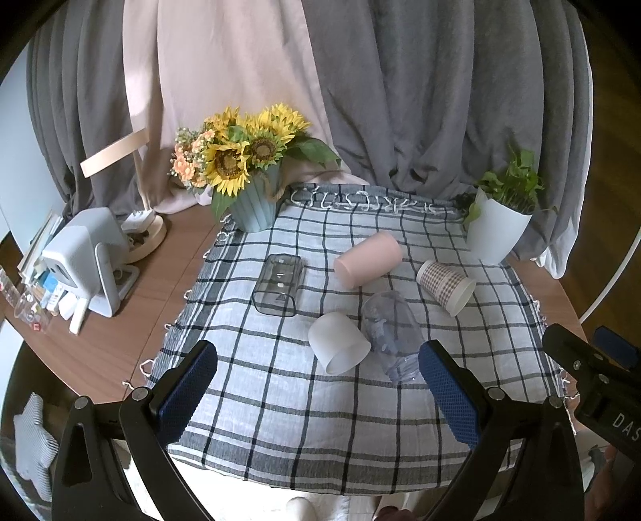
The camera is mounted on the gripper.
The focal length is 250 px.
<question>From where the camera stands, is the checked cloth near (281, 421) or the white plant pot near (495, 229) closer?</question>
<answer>checked cloth</answer>
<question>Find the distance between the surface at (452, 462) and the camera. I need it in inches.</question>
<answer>8.3</answer>
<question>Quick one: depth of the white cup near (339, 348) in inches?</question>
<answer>11.2</answer>
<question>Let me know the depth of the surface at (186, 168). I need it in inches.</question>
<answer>13.5</answer>
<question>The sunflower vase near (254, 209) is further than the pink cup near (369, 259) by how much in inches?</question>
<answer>3.8</answer>
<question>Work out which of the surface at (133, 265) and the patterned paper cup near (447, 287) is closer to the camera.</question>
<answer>patterned paper cup near (447, 287)</answer>
